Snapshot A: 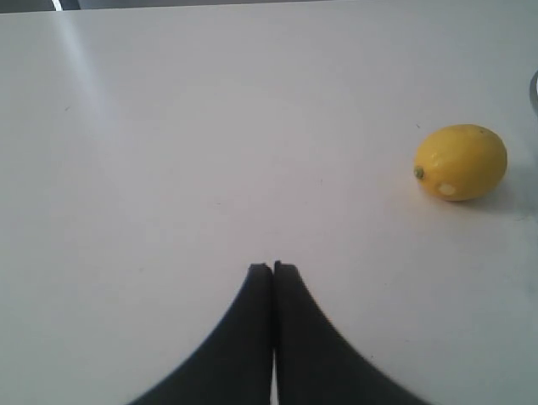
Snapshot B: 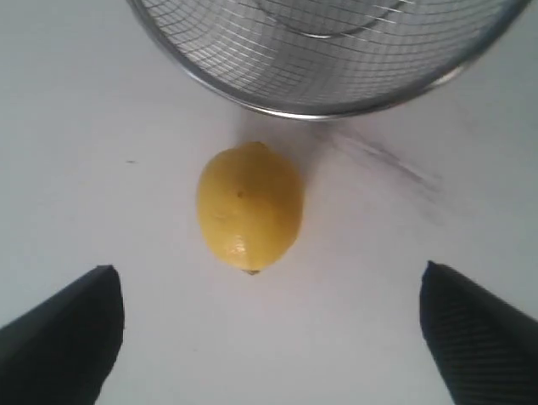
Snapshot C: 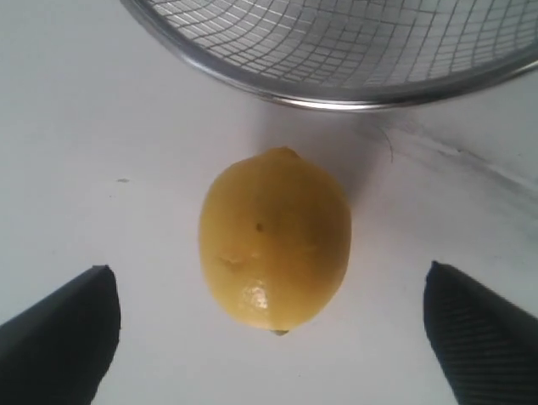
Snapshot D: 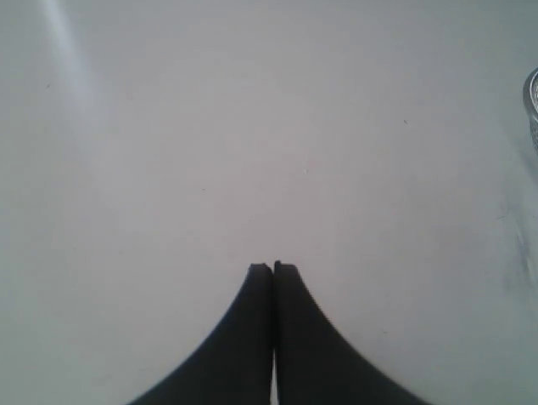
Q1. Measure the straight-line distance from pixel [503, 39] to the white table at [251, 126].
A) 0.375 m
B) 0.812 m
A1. A

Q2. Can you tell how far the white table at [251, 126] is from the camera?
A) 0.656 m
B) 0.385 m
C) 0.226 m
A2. B

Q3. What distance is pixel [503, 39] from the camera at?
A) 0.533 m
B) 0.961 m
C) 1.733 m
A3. A

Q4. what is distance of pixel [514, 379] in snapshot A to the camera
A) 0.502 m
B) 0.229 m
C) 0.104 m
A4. B

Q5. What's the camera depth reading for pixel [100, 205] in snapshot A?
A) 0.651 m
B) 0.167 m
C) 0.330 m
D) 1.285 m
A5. C

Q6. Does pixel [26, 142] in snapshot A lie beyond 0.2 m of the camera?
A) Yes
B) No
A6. A

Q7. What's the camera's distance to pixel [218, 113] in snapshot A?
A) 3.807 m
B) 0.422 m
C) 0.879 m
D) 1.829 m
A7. B

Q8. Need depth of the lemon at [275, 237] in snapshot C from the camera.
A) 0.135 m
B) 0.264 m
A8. A

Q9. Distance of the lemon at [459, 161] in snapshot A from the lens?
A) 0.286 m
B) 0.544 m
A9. A

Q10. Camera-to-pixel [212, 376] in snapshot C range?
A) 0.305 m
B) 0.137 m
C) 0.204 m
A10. C

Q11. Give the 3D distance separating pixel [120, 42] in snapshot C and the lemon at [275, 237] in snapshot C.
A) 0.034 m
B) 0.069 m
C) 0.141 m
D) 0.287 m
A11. C

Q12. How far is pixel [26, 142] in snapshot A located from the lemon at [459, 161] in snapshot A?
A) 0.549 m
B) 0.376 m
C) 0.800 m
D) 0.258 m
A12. B

